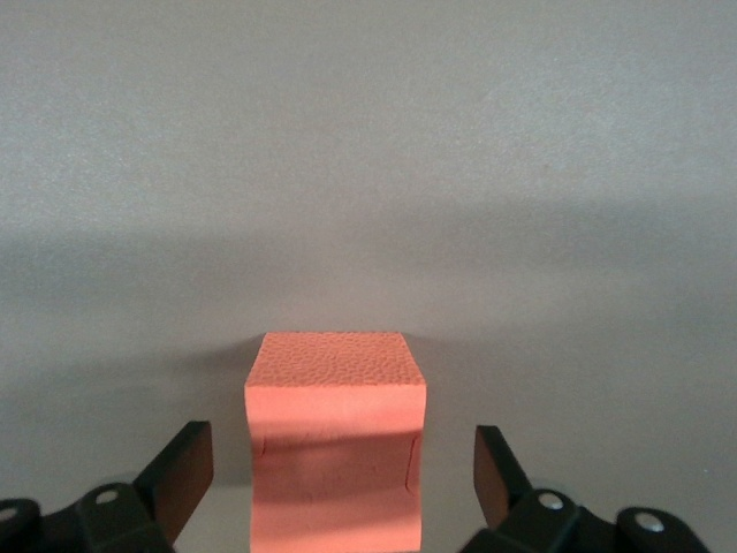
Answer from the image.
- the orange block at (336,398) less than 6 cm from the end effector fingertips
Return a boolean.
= True
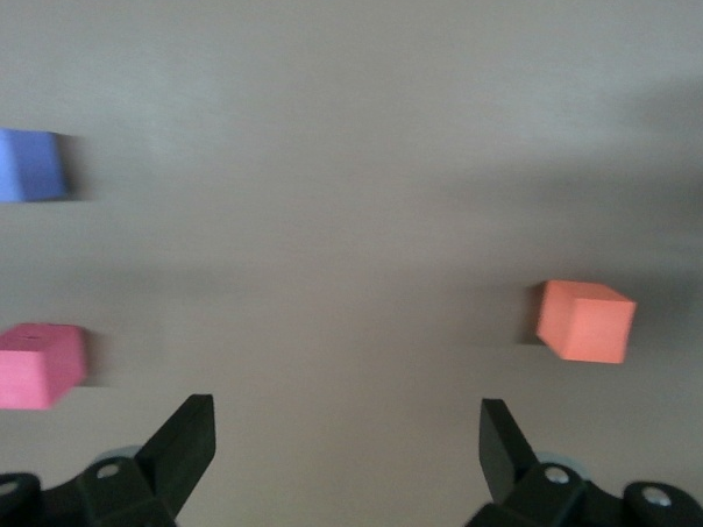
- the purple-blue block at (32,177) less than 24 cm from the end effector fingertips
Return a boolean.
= False
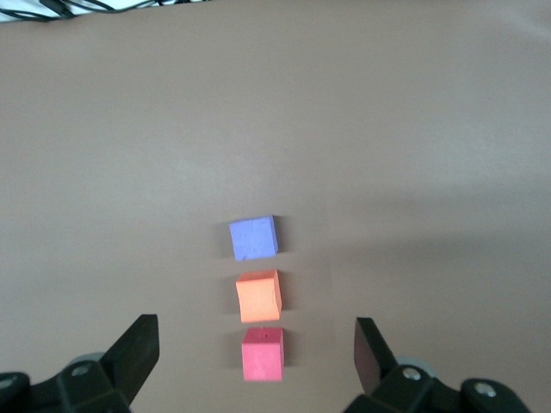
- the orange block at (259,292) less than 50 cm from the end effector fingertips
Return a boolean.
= True
